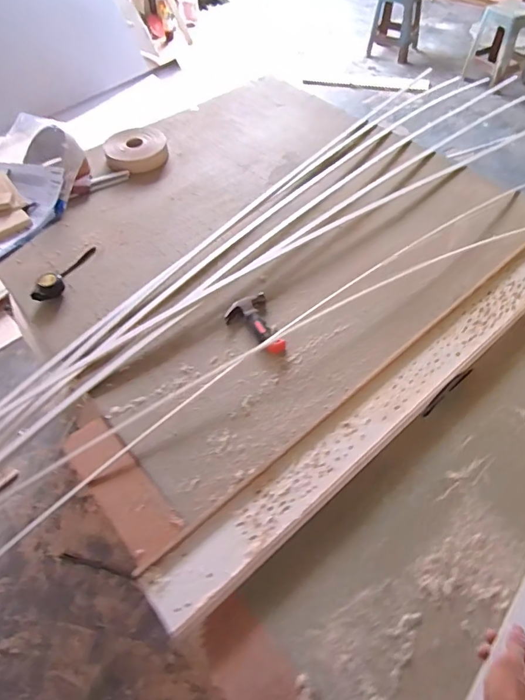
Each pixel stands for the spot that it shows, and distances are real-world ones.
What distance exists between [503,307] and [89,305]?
0.932m

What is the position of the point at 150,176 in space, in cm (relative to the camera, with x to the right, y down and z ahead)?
(-33.2, -51.9, 135.9)

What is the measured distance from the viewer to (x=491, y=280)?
1.005m

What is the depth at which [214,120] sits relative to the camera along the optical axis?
149.5cm

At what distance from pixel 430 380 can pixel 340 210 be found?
0.565 meters

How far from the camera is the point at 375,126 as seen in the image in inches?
58.49

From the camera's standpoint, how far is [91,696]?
4.123ft

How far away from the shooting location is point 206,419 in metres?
0.838

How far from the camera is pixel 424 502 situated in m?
0.724

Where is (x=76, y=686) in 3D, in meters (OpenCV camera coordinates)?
(-0.522, 0.944, 1.271)

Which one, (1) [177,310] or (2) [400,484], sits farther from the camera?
(1) [177,310]

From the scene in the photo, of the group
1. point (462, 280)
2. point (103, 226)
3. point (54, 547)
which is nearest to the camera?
point (462, 280)

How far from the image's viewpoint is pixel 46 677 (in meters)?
1.300

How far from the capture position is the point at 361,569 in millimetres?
669

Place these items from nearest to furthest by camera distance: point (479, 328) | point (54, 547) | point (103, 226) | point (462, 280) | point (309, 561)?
point (309, 561) < point (479, 328) < point (462, 280) < point (103, 226) < point (54, 547)

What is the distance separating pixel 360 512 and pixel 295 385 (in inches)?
10.56

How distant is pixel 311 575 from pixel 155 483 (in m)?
0.298

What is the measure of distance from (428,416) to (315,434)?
0.211 meters

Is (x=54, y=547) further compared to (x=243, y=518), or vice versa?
(x=54, y=547)

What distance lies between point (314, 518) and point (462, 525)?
23.6cm

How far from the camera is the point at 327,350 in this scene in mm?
926

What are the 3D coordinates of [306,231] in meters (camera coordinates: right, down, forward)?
(0.112, -0.302, 1.145)

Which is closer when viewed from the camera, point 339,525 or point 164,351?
point 339,525
